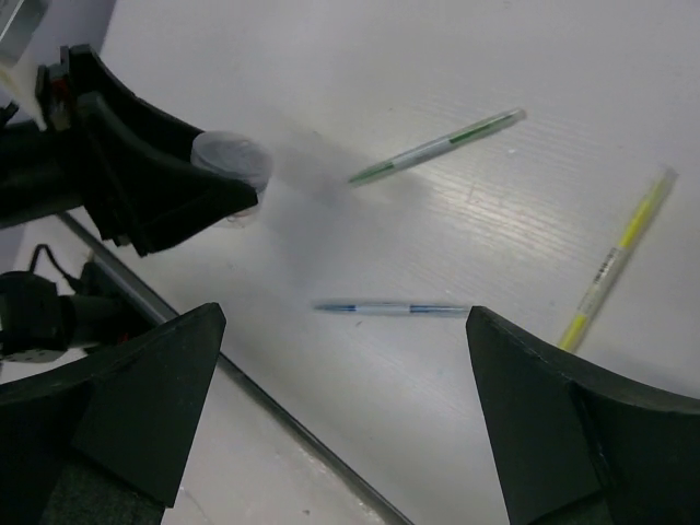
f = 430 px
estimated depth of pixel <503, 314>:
29.7 centimetres
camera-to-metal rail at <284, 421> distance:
39.0 centimetres
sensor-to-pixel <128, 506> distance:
9.2 centimetres
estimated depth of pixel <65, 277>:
59.9 centimetres
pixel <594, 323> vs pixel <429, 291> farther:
pixel <429, 291>
